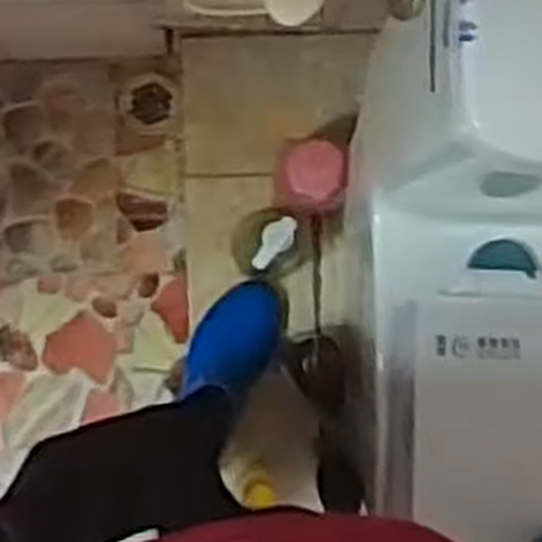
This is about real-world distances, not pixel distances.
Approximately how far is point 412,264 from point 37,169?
0.69m

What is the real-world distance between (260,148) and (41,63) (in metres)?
0.32

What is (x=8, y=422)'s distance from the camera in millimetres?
1530

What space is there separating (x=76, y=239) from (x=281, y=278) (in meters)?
0.29

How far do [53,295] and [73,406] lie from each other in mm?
144

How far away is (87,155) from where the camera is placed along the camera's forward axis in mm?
1554

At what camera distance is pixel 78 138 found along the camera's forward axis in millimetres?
1552

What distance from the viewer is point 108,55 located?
1524 millimetres

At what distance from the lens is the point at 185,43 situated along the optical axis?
1.44m

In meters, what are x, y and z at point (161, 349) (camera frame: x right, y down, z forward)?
(-0.143, 0.102, 1.559)

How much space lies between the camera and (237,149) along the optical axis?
1.43 metres

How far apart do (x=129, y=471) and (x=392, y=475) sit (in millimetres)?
455

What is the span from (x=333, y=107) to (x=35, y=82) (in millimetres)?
397

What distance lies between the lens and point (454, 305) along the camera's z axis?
39.58 inches

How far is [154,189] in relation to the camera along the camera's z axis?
1.57 meters

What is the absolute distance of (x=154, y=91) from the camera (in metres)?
1.56

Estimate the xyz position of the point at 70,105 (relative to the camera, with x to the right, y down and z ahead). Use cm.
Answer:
(-26.3, -21.8, 154.3)

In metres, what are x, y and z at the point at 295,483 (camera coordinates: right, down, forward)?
(0.029, 0.244, 1.381)
